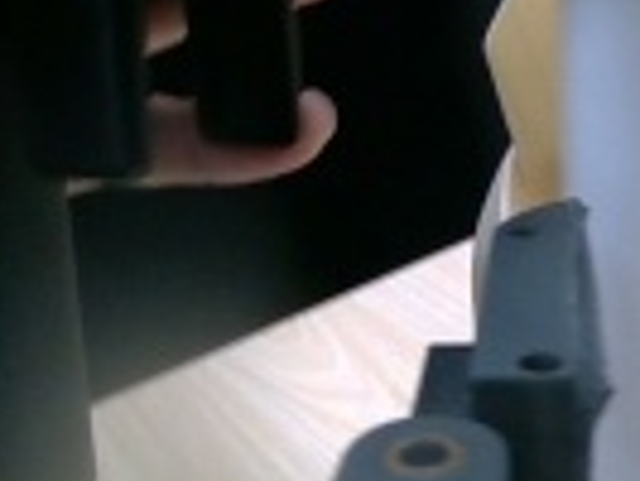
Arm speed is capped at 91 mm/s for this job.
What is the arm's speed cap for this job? The arm's speed is capped at 91 mm/s.
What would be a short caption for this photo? Blurry wrist-camera view above a pale wooden surface
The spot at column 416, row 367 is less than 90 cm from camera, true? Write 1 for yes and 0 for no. 1
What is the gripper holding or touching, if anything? Can't tell from this view
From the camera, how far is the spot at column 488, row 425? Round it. 7 cm.
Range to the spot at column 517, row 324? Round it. About 8 cm.
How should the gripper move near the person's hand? Move slowly and keep the gripper from pinching or bumping the fingers.
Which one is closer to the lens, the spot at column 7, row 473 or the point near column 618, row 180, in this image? Looks like the point near column 618, row 180.
